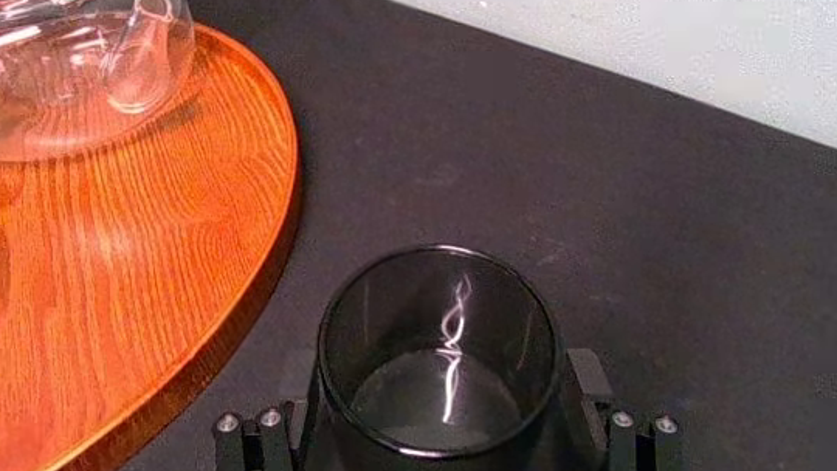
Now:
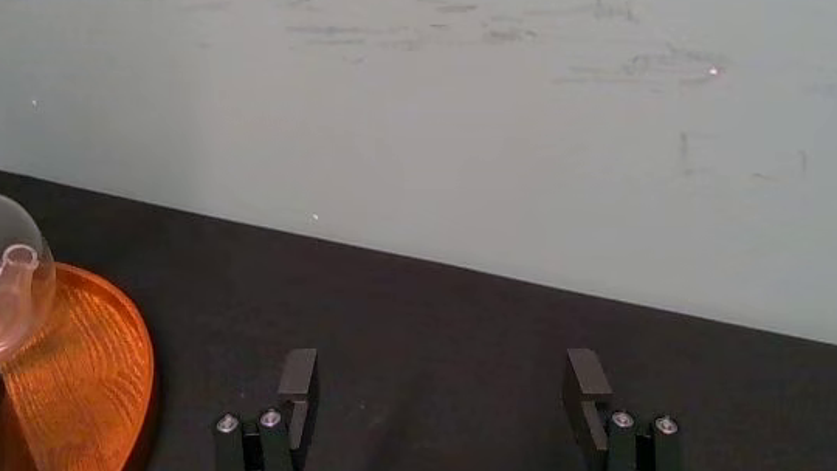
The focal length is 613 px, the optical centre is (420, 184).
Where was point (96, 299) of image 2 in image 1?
[237, 70]
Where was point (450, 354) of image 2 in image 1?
[640, 191]
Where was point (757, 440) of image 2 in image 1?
out of view
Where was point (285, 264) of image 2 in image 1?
[445, 55]
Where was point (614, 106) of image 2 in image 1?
out of view
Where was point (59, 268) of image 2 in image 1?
[199, 30]
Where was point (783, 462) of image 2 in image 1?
out of view
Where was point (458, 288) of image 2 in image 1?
[653, 113]
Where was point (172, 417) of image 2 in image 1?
[315, 212]
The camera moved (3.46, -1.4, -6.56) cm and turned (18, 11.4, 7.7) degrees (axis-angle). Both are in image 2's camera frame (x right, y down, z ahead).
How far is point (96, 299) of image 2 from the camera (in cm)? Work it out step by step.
Match in image 1: (237, 70)
Lens distortion: small
Without the rotation = (237, 70) rotated by (-18, -11.4, -7.7) degrees = (92, 300)
Shift in x = 92 - 96 = -4 px, too small to triangulate
Depth by eye ~ 39.2 cm
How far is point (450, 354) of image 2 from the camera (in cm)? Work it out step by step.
Match in image 1: (640, 191)
Lens distortion: small
Without the rotation = (640, 191) rotated by (-18, -11.4, -7.7) degrees = (528, 363)
Shift in x = 528 - 450 = 78 px
Pixels from centre = 528 - 420 = 108 px
Depth = (focal length * move right - pixels from centre * move ahead) / shift = (613 * 3.46 - 108 * (-6.56)) / 78 = (2120.98 - (-708.48)) / 78 = 2829.46 / 78 = 36.3 cm
